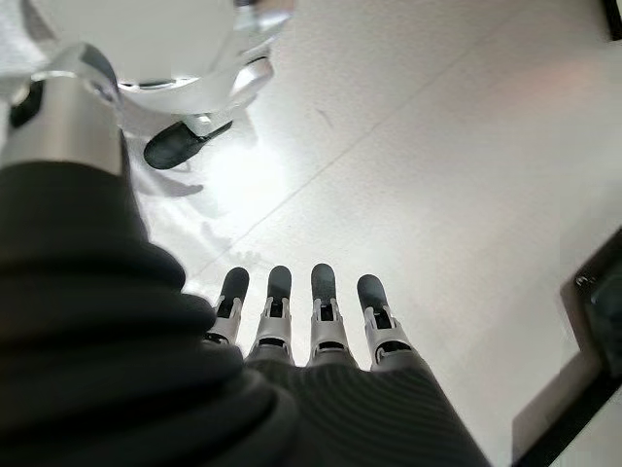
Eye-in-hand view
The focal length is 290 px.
Give the depth of pixel (470, 101) relative to the camera. Reply in plain English.
Answer: The depth is 65.0 cm.
distance camera pixel (555, 290)
Reply in plain English.
Answer: I'd estimate 77.5 cm.
Pixel (253, 142) is how far from the camera? Reply in plain English.
Answer: Maybe 56.1 cm.
Which is closer to the camera if you compare pixel (175, 219) and pixel (501, 362)? Reply in plain English.
Answer: Pixel (175, 219), by the look of it.
Depth of pixel (604, 245) from the viewer? Reply in plain English.
Answer: It's roughly 79.1 cm from the lens.
How far is pixel (501, 362) away from pixel (253, 142)? Reply in plain English.
Answer: ~86.0 cm
